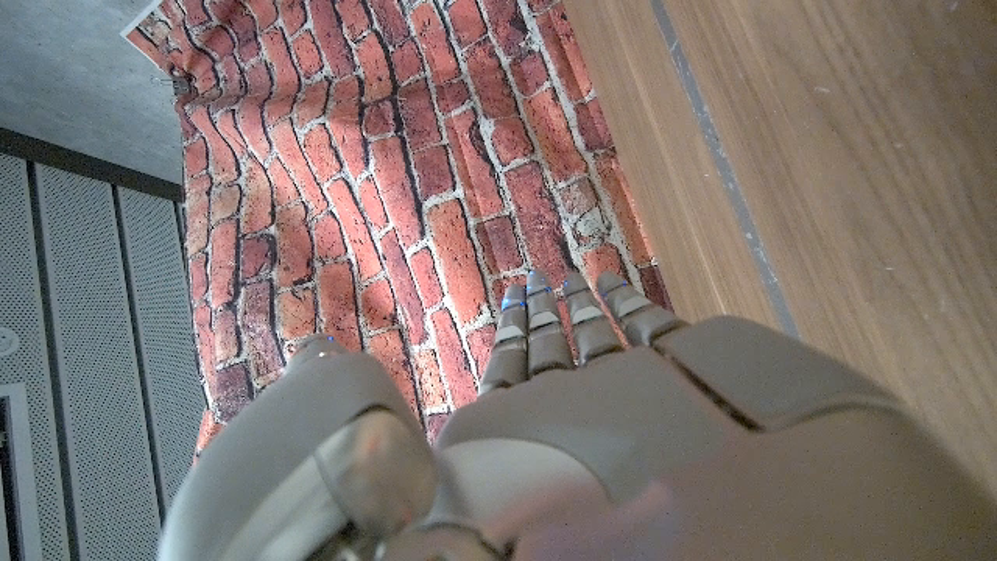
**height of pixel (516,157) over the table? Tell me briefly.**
Its height is 5.9 in.

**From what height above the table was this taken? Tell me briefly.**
The camera is at 5.7 in.

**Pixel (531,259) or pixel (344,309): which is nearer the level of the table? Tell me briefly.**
It's pixel (531,259).

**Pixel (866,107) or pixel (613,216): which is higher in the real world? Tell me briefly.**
It's pixel (613,216).

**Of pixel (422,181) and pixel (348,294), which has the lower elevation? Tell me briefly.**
Pixel (422,181) is lower.

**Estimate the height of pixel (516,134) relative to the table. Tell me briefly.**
Its height is 5.5 in.

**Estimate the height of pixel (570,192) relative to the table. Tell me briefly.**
Its height is 3.5 in.

